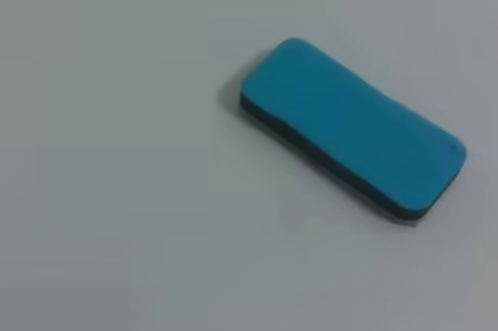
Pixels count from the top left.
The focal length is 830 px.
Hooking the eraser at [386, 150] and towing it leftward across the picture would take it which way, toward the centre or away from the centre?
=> Toward the centre
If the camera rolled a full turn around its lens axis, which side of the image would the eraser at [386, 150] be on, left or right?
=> Right
